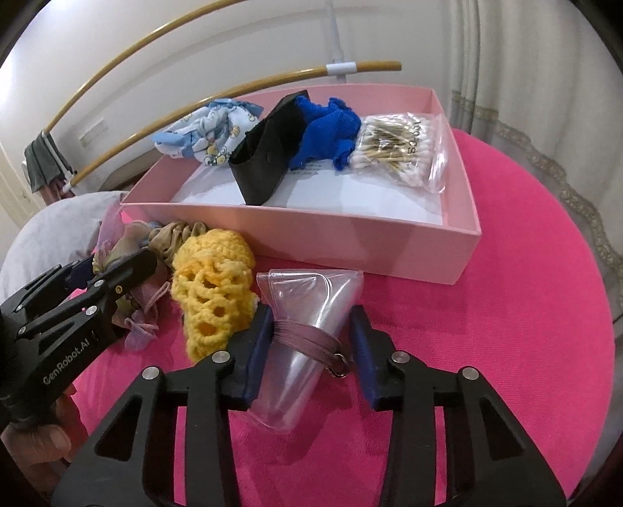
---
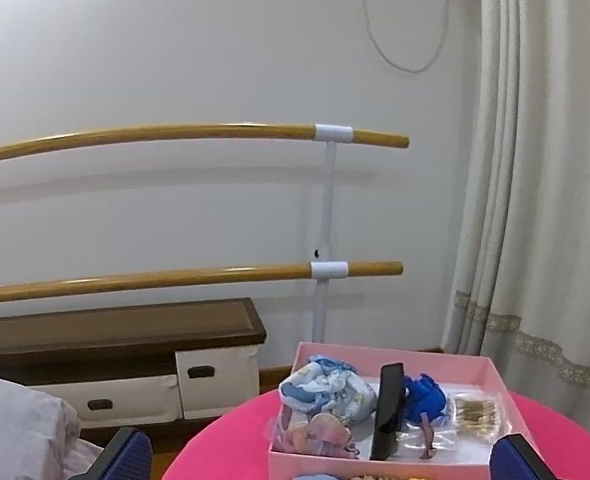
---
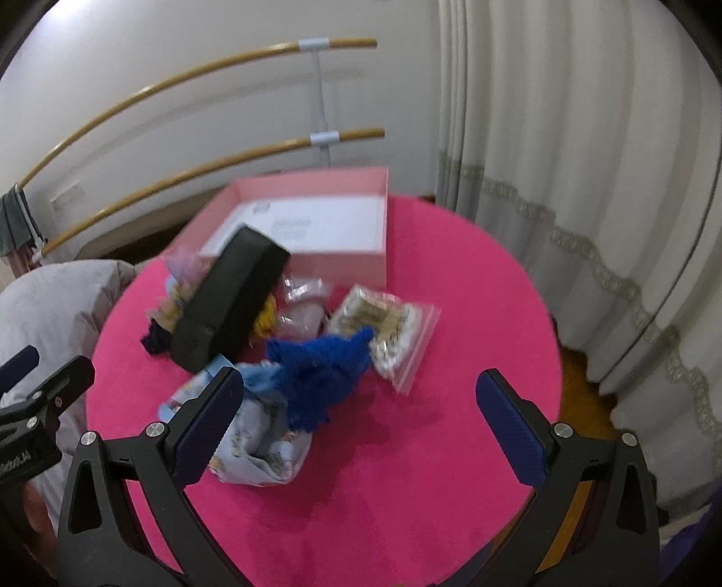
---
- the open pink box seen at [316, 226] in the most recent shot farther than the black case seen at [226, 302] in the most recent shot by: 18.6 centimetres
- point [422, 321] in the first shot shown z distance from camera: 11.5 centimetres
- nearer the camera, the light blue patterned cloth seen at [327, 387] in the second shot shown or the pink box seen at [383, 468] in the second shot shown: the pink box
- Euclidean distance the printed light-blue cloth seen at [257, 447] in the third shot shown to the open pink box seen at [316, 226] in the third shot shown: 31.5 centimetres
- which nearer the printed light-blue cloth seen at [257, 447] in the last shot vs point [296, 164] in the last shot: the printed light-blue cloth seen at [257, 447] in the last shot
